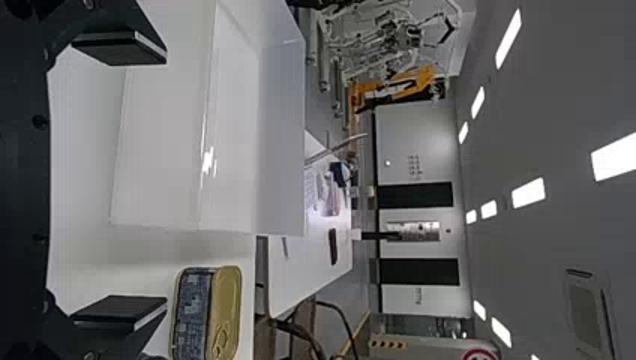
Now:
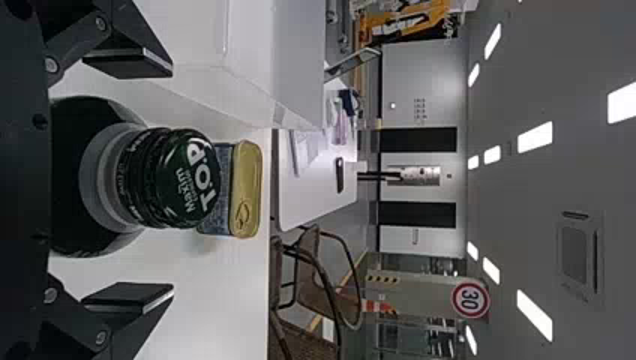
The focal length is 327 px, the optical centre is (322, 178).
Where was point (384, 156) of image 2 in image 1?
[382, 213]
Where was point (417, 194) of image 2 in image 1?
[417, 250]
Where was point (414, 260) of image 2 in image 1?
[420, 320]
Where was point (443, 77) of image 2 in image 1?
[434, 135]
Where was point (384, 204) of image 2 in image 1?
[385, 262]
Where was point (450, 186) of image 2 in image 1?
[450, 241]
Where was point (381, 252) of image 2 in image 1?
[385, 314]
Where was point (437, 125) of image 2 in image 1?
[432, 180]
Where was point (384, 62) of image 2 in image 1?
[378, 123]
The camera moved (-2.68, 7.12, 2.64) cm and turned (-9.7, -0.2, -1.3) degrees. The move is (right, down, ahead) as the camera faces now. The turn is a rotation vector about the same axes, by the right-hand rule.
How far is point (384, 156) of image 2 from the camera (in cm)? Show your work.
Same point in image 1: (382, 213)
Lens distortion: small
With the camera's turn undone = (382, 213) rotated by (9.7, 0.2, 1.3) degrees = (383, 159)
Shift in y = 159 − 156 = 3 px, too small to triangulate
Depth by eye ≈ 764.6 cm
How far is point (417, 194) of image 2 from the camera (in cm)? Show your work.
Same point in image 1: (417, 250)
Lens distortion: small
With the camera's turn undone = (417, 250) rotated by (9.7, 0.2, 1.3) degrees = (415, 196)
Shift in x = 415 − 417 = -2 px, too small to triangulate
Depth by eye ≈ 767.1 cm
